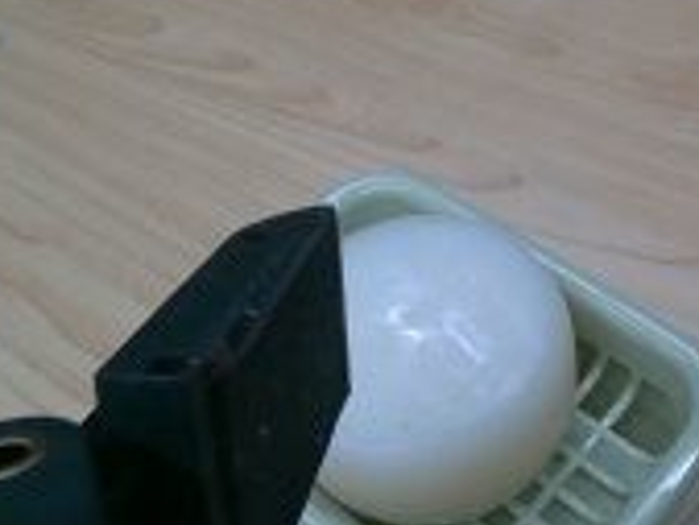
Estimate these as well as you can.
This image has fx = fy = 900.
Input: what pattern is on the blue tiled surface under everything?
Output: the surface isn't blue tile, it's light brown with a wood grain pattern.
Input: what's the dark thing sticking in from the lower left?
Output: it looks like a finger of the robot's gripper.
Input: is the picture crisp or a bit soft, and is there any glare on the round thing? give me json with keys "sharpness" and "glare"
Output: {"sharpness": "a bit soft", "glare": true}
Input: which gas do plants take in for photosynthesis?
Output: carbon dioxide
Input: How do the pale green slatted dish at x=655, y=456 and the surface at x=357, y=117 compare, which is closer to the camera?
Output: The pale green slatted dish at x=655, y=456.
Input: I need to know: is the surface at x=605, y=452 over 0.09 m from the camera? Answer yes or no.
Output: Yes.
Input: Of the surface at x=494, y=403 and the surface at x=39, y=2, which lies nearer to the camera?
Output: The surface at x=494, y=403.
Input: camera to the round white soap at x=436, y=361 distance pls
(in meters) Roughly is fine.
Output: 0.18 m.
